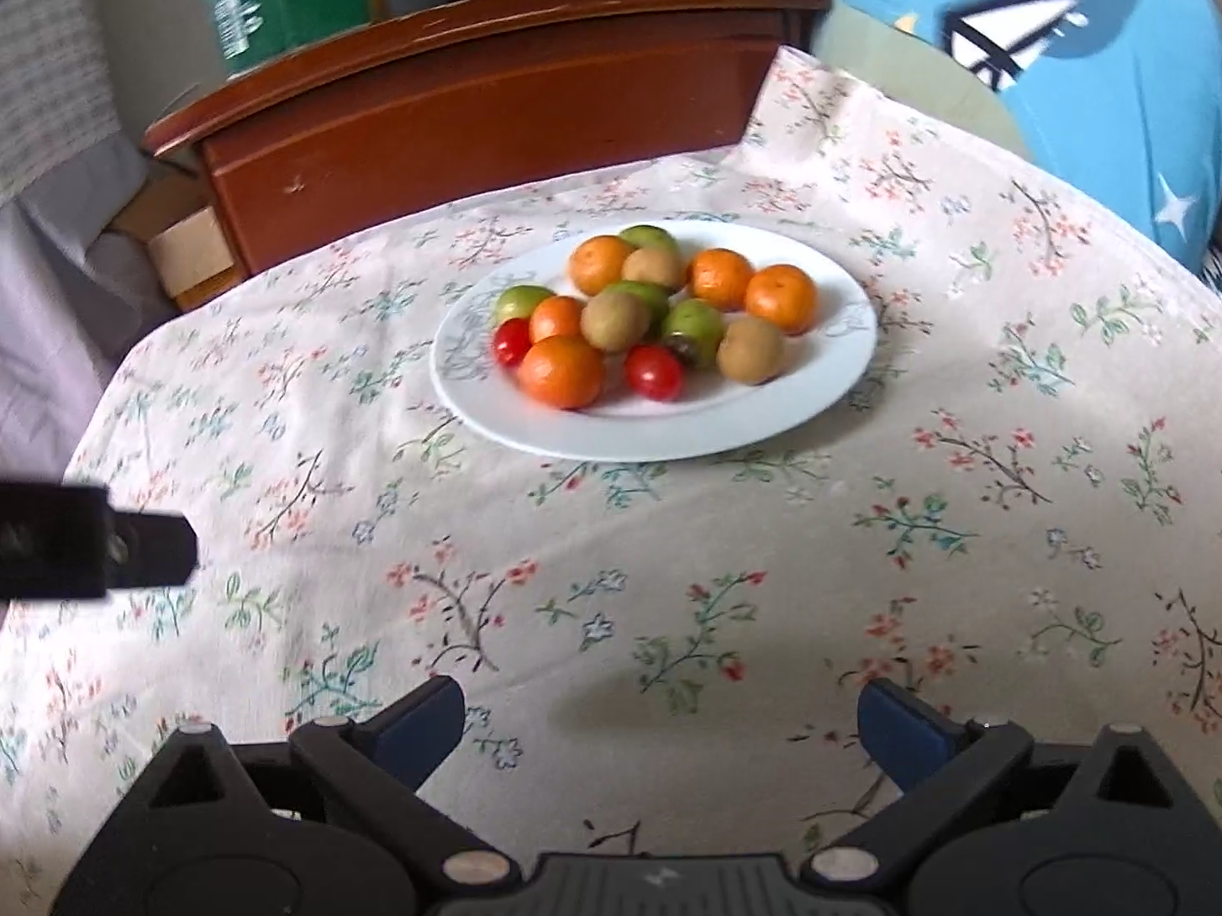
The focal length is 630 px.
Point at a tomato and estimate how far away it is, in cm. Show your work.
Position in the image: (651, 367)
Edge pixels: (624, 373), (683, 373)
Size in pixels = 683 - 624 = 59 px
Physical size ≈ 2.3 cm
Distance from the camera = focal length · physical size / size in pixels = 630 · 2.3 / 59 = 24.6 cm
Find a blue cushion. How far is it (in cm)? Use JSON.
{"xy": [1086, 102], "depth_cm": 17.3}
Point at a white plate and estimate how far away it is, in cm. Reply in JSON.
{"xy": [717, 417], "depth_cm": 23.3}
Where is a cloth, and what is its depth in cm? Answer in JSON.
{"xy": [1035, 519], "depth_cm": 20.2}
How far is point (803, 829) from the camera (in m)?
0.14
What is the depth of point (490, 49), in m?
0.31
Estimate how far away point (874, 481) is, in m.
0.22
